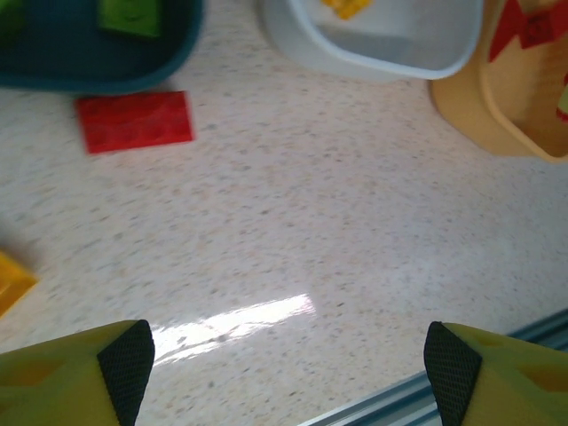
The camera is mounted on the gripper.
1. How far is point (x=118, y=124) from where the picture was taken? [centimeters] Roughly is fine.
20
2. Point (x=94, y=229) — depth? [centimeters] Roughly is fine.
22
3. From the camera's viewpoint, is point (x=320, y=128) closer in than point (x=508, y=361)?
no
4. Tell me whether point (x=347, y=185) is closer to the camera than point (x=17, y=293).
no
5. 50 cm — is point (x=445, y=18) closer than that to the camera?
yes
